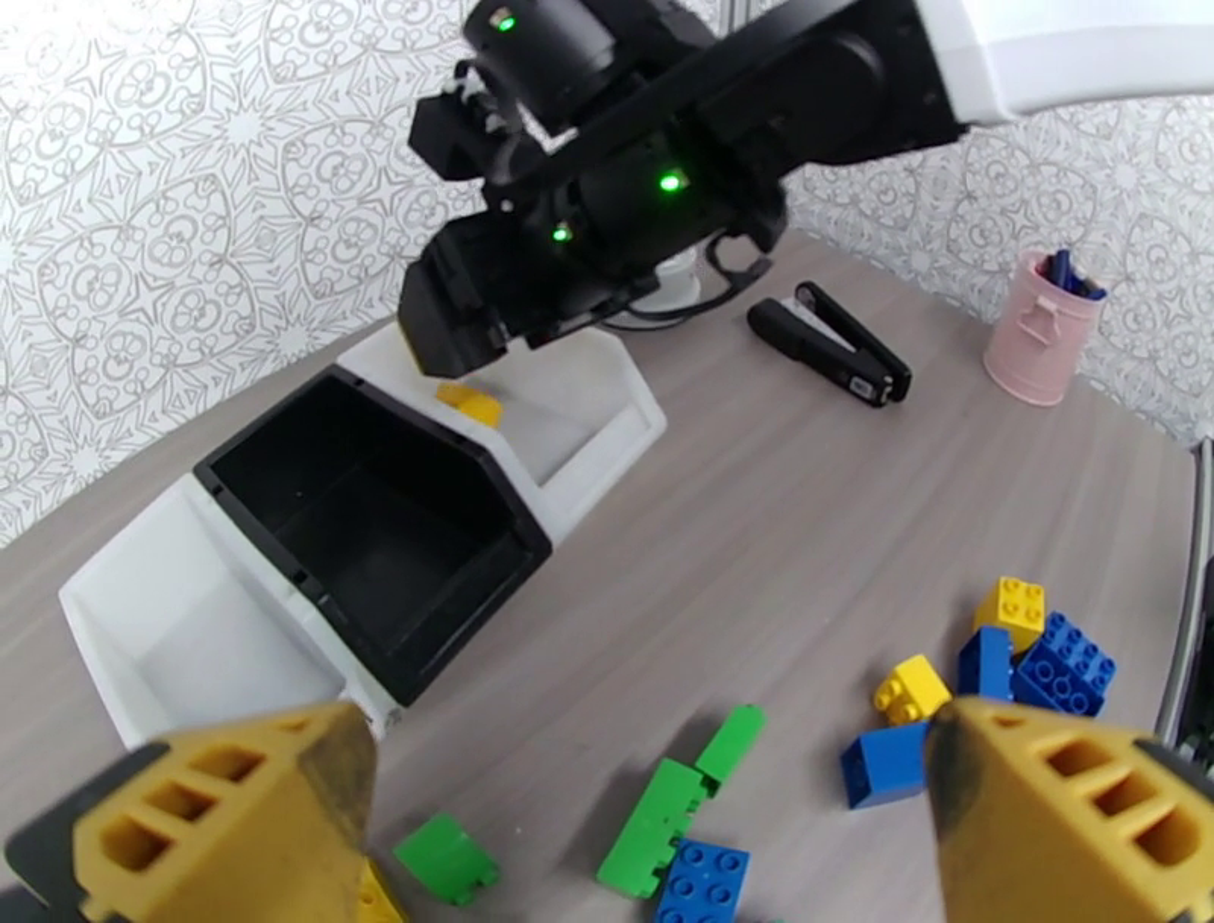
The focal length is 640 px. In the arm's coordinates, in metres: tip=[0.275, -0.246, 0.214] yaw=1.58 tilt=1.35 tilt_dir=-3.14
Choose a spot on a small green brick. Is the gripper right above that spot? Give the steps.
Small green brick: at (744, 726)
Spot straight below the gripper: (621, 904)
Offset right in the image ≈ 0.055 m
Offset up in the image ≈ 0.080 m
Image right, in the arm's axes = (cos(yaw), sin(yaw)) = (cos(1.58), sin(1.58)) = (-0.009, 1.000)
Image up, in the arm's axes = (-sin(yaw), cos(yaw)) = (-1.000, -0.009)
Move = offset right × image right + offset up × image up = 0.055 × (-0.009, 1.000) + 0.080 × (-1.000, -0.009) = (-0.080, 0.054) m
New position = tip + move = (0.275, -0.246) + (-0.080, 0.054) = (0.195, -0.192) m
Length of the move = √((-0.080)² + 0.054²) = 0.097 m
Lined up (within 0.02 m)? 0.097 ≥ 0.02, so no
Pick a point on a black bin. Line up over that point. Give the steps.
Black bin: at (381, 510)
Spot straight below the gripper: (621, 904)
Offset right in the image ≈ -0.157 m
Offset up in the image ≈ 0.227 m
Image right, in the arm's axes = (cos(yaw), sin(yaw)) = (cos(1.58), sin(1.58)) = (-0.009, 1.000)
Image up, in the arm's axes = (-sin(yaw), cos(yaw)) = (-1.000, -0.009)
Move = offset right × image right + offset up × image up = -0.157 × (-0.009, 1.000) + 0.227 × (-1.000, -0.009) = (-0.226, -0.159) m
New position = tip + move = (0.275, -0.246) + (-0.226, -0.159) = (0.049, -0.405) m
Length of the move = √((-0.226)² + (-0.159)²) = 0.276 m
Lined up before the move (within 0.02 m)? 0.276 ≥ 0.02, so no
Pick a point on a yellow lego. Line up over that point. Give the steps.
Yellow lego: at (912, 694)
Spot straight below the gripper: (621, 904)
Offset right in the image ≈ 0.141 m
Offset up in the image ≈ 0.089 m
Image right, in the arm's axes = (cos(yaw), sin(yaw)) = (cos(1.58), sin(1.58)) = (-0.009, 1.000)
Image up, in the arm's axes = (-sin(yaw), cos(yaw)) = (-1.000, -0.009)
Move = offset right × image right + offset up × image up = 0.141 × (-0.009, 1.000) + 0.089 × (-1.000, -0.009) = (-0.090, 0.140) m
New position = tip + move = (0.275, -0.246) + (-0.090, 0.140) = (0.185, -0.106) m
Length of the move = √((-0.090)² + 0.140²) = 0.166 m
Lined up before the move (within 0.02 m)? 0.166 ≥ 0.02, so no
